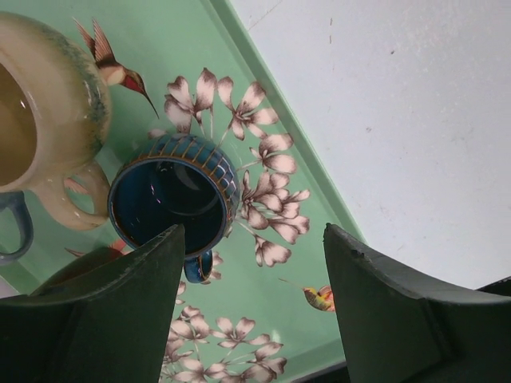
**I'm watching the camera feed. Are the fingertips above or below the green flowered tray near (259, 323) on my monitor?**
Above.

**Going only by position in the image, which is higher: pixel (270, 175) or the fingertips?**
Pixel (270, 175).

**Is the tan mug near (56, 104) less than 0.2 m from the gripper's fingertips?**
Yes.

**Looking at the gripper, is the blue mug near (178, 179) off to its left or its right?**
Left.

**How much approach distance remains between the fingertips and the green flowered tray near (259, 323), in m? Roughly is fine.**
0.02 m.

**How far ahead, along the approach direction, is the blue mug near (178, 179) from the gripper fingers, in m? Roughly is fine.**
0.09 m.

